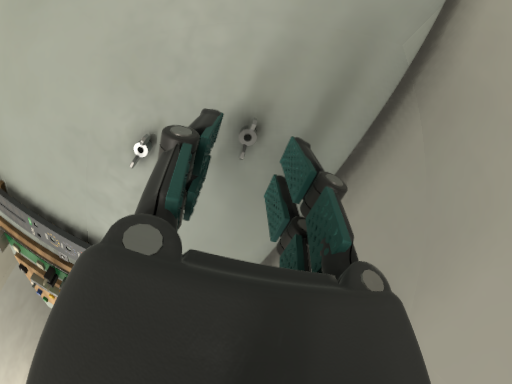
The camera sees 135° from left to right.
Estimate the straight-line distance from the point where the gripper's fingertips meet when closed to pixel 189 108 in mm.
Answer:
81

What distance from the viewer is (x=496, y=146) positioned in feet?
0.226

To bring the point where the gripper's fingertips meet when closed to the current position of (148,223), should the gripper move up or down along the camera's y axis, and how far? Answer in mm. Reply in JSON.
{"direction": "down", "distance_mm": 19}

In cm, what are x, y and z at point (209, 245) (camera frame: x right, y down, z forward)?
(-5.7, 6.5, 25.4)

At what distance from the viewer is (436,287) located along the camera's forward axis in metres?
0.085

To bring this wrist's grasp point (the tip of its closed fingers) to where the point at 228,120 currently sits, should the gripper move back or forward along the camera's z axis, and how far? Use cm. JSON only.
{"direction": "forward", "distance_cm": 4.2}

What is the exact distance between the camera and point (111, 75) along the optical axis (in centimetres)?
13.8

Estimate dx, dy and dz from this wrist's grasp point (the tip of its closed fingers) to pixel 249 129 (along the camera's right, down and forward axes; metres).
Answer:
(0.001, -0.035, 0.033)

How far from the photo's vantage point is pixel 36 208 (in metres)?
0.217

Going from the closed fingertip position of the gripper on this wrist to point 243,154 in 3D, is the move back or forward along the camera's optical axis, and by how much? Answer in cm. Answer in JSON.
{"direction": "forward", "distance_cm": 4.0}

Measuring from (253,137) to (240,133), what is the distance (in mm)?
11

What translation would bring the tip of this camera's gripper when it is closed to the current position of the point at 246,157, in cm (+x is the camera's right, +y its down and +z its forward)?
(-0.2, -1.8, 6.2)

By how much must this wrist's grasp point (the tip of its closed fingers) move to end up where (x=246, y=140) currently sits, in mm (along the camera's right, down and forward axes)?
(-1, -29, 44)

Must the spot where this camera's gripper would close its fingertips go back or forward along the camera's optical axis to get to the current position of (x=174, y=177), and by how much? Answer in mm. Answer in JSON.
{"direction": "back", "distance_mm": 71}

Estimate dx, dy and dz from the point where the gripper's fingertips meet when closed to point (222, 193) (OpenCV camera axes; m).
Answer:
(-0.027, 0.014, 0.083)

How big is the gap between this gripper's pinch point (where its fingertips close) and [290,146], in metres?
0.031

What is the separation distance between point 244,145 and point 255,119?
0.025m

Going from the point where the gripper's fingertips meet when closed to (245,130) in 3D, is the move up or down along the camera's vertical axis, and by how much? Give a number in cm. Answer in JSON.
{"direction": "up", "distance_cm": 3.6}

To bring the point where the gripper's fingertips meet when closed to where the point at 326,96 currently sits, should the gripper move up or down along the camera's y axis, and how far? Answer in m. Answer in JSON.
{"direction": "up", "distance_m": 0.066}
